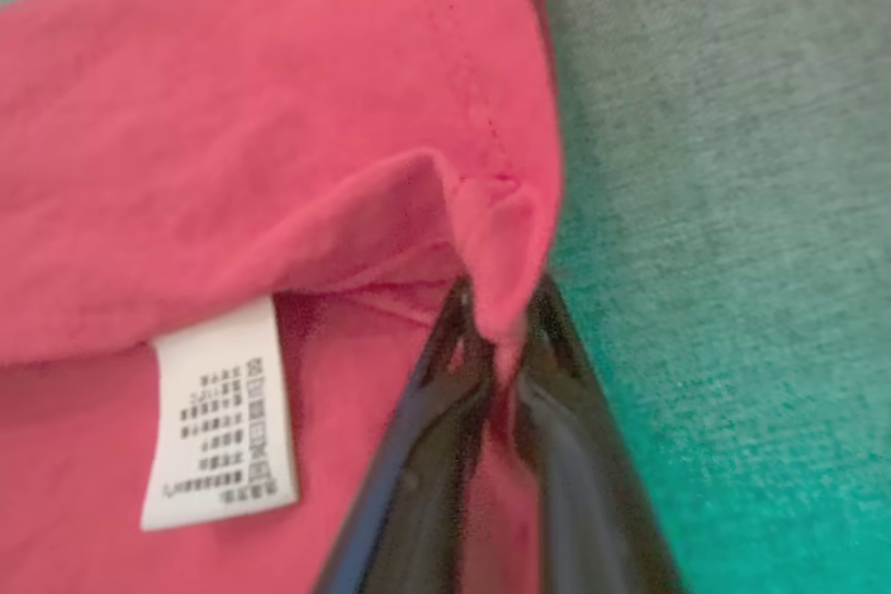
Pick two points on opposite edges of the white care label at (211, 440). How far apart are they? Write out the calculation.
True size ≈ 3.3 cm
Edges: (195, 325), (222, 519)
Size in pixels = sqrt((222 - 195)^2 + (519 - 325)^2) = 196 px
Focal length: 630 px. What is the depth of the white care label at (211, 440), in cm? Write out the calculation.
Depth = focal length * true size / size in pixels = 630 * 3.3 / 196 = 10.6 cm
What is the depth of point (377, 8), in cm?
11.0
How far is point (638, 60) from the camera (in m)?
0.10
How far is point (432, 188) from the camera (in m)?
0.10
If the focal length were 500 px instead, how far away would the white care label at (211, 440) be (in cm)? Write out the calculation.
Depth = focal length * true size / size in pixels = 500 * 3.3 / 196 = 8.4 cm
